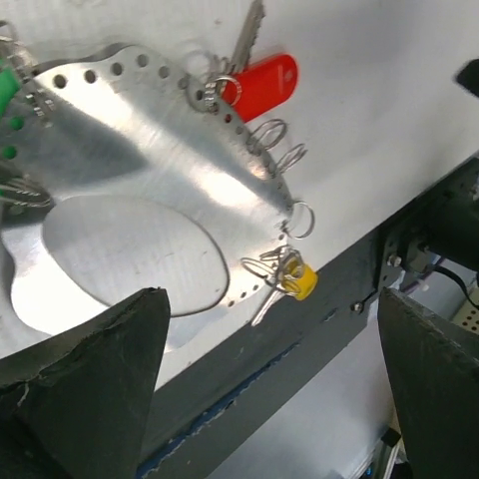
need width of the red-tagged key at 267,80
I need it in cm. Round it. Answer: 2 cm
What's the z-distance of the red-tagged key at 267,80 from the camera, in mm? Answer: 200 mm
